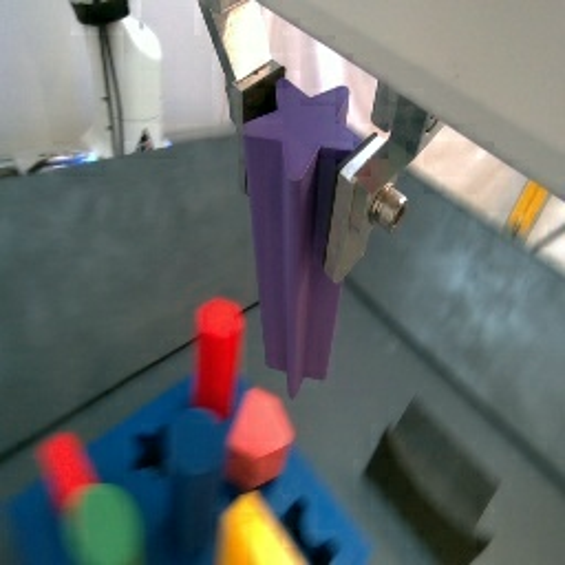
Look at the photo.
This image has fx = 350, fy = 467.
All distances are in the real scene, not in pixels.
How long would a straight line from the spot at pixel (x=232, y=197) to the spot at pixel (x=173, y=164) be? Roughly is fine. 0.10 m
What is the distance between the camera and the spot at pixel (x=36, y=491)? Roughly is fine. 0.29 m
What's the 3D distance the spot at pixel (x=36, y=491) to the spot at pixel (x=345, y=363)? Roughly is fine. 0.40 m
Is the spot at pixel (x=345, y=363) out past 0.2 m from the camera? Write 1 for yes and 0 for no. 1
Out of the spot at pixel (x=232, y=197) and the spot at pixel (x=208, y=51), which is closer in? the spot at pixel (x=232, y=197)
Is the spot at pixel (x=184, y=376) located more distant from the camera compared to the spot at pixel (x=67, y=250)? Write 1 for yes and 0 for no. 1
